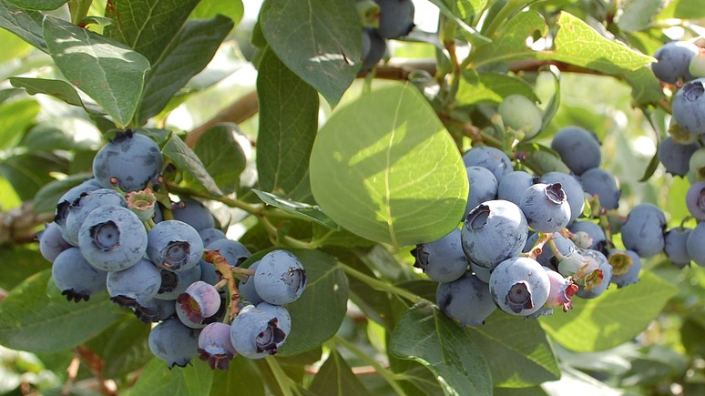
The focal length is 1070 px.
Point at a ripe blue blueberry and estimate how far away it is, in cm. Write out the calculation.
Location: (112, 238)
Edges: (77, 233), (145, 243)
Size in pixels = sqrt((145 - 77)^2 + (243 - 233)^2) = 69 px
Actual size ≈ 1.5 cm
Depth = focal length * actual size / size in pixels = 1070 * 1.5 / 69 = 23.3 cm
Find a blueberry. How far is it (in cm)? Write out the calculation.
Location: (127, 161)
Edges: (94, 174), (160, 150)
Size in pixels = sqrt((160 - 94)^2 + (174 - 150)^2) = 70 px
Actual size ≈ 1.7 cm
Depth = focal length * actual size / size in pixels = 1070 * 1.7 / 70 = 26.0 cm
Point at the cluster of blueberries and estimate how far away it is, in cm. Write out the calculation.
Location: (168, 262)
Edges: (65, 193), (281, 344)
Size in pixels = sqrt((281 - 65)^2 + (344 - 193)^2) = 264 px
Actual size ≈ 6.0 cm
Depth = focal length * actual size / size in pixels = 1070 * 6.0 / 264 = 24.3 cm
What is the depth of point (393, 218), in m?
0.240
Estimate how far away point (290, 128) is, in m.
0.297
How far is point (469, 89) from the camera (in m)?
0.320
